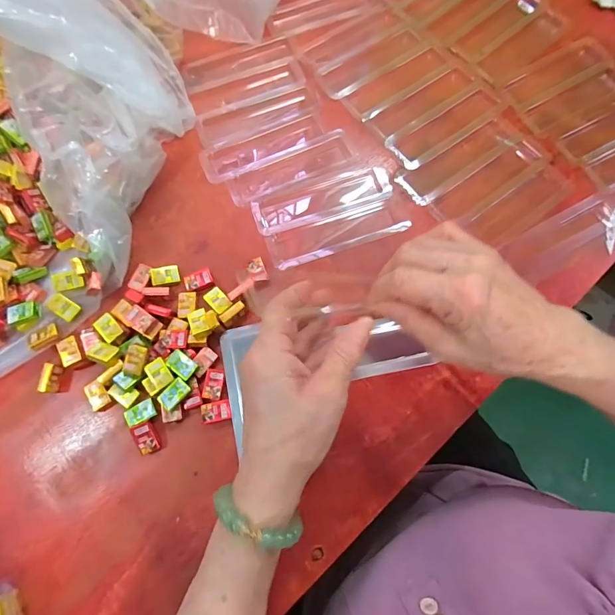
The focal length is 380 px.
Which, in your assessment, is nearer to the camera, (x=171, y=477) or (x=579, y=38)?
(x=171, y=477)

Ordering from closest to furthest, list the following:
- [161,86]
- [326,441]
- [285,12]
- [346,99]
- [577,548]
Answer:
[326,441] < [577,548] < [161,86] < [346,99] < [285,12]

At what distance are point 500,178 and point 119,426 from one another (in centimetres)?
44.2

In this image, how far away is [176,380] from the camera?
32.8 cm

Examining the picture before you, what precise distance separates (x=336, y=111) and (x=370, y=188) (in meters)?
0.101

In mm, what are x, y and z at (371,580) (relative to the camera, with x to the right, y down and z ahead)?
(50, 214, 297)

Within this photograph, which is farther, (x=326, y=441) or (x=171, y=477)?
(x=171, y=477)

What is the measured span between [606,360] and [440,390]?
0.124 meters

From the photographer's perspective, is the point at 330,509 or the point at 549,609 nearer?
the point at 549,609

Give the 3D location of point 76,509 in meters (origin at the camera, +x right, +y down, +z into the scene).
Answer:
(-0.193, 0.168, 0.316)

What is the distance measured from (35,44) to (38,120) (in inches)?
2.33

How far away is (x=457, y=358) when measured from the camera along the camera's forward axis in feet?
0.785

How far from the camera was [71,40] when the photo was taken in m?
0.319

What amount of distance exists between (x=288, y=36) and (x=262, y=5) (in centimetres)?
4.0

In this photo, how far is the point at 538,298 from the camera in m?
0.238

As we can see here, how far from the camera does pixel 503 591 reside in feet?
0.831

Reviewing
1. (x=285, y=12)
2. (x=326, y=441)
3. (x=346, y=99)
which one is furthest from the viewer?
(x=285, y=12)

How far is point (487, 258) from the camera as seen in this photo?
0.228 m

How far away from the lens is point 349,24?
0.448 metres

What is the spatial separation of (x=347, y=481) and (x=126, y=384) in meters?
0.206

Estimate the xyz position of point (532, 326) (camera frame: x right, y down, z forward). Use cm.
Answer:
(13.4, 1.1, 22.6)

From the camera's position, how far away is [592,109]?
41.1cm

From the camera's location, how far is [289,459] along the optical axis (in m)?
0.209
